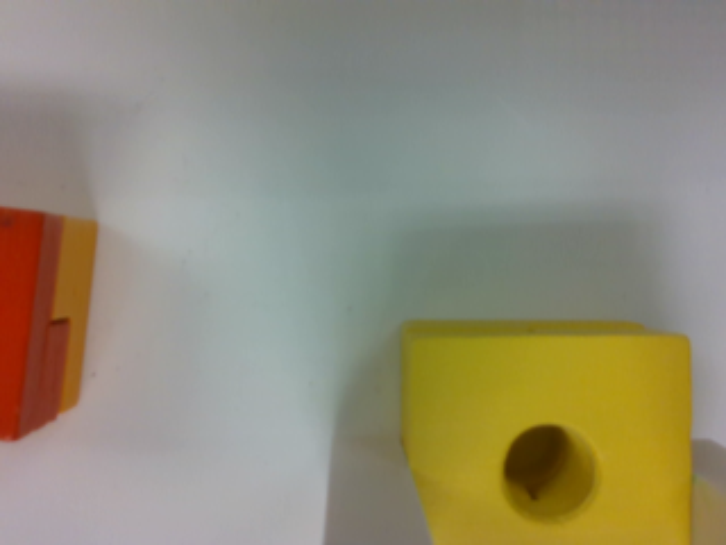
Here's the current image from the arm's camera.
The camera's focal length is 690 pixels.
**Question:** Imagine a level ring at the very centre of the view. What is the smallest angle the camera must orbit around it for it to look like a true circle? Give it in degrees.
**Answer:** 3

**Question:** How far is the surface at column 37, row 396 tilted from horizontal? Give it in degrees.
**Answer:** 89

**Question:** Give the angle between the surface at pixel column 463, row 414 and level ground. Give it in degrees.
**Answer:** 6

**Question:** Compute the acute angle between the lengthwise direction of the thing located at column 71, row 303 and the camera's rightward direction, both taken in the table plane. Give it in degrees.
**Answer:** 83

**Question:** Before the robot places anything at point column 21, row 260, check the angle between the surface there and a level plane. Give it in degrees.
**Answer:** 3

